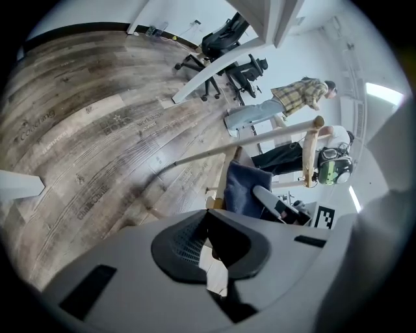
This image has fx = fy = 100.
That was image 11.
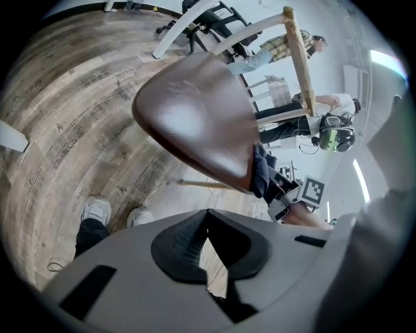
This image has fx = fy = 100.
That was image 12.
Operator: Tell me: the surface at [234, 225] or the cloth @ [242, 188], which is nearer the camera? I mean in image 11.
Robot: the surface at [234, 225]
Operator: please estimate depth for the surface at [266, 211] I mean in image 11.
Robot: about 181 millimetres
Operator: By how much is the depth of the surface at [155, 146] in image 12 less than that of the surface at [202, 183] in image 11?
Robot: 276 millimetres
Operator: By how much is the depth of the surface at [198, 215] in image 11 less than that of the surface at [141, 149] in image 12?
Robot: 319 millimetres
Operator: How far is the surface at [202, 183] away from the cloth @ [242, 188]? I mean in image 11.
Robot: about 551 millimetres
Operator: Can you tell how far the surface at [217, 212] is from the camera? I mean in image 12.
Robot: about 97 millimetres
